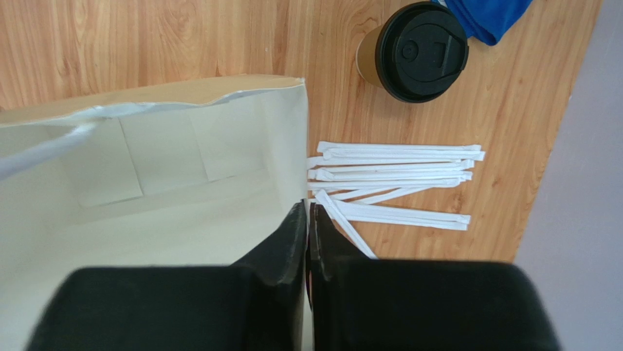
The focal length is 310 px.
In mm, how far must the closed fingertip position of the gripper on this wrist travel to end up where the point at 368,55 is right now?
216

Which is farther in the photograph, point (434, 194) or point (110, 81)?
point (434, 194)

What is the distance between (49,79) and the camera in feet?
0.993

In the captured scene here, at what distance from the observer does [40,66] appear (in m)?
0.298

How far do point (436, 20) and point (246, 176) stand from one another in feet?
0.818

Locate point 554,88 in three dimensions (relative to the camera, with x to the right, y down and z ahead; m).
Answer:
(0.359, -0.125, 0.452)

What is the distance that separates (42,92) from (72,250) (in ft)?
0.546

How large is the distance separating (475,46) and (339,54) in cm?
18.5

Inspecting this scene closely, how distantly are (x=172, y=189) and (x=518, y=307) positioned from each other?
1.203 feet

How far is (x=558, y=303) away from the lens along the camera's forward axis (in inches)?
18.65

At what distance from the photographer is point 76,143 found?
315mm

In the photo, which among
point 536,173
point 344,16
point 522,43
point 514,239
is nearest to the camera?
point 344,16

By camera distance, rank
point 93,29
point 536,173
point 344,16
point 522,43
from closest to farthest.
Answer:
point 93,29 < point 344,16 < point 522,43 < point 536,173

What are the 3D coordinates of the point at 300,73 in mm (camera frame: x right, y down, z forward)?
(-8, -115, 359)

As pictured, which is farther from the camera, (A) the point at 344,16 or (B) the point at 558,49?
(B) the point at 558,49

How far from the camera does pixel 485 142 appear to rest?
453 millimetres

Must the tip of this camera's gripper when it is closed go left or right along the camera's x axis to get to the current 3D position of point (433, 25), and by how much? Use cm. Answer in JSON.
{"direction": "right", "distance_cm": 11.1}

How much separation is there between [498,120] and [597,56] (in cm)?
15.5

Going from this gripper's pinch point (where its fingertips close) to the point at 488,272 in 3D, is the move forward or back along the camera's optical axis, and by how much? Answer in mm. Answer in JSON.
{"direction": "back", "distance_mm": 116}

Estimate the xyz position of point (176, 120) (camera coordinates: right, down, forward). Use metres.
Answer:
(-0.141, -0.057, 0.336)

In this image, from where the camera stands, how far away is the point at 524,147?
47.3cm

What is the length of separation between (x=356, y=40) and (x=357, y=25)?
1.6 centimetres

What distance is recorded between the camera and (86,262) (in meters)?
0.340

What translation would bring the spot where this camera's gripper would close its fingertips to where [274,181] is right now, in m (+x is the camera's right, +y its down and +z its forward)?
(-0.039, -0.009, 0.230)

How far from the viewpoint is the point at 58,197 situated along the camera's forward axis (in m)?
0.326

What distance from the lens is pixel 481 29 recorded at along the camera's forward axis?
371mm
